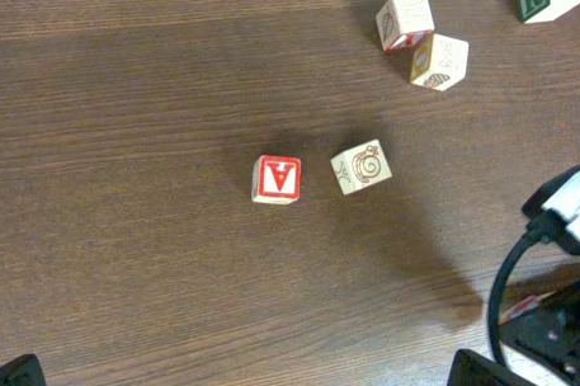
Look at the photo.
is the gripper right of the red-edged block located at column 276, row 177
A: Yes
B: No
B
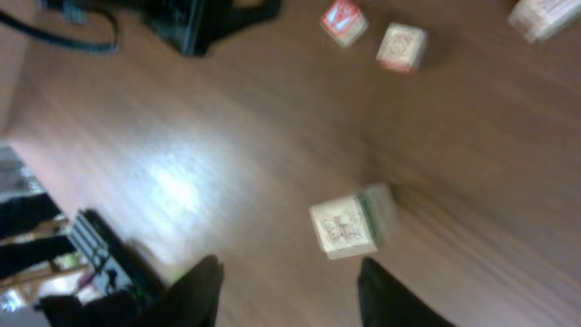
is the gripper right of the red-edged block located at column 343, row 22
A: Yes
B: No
B
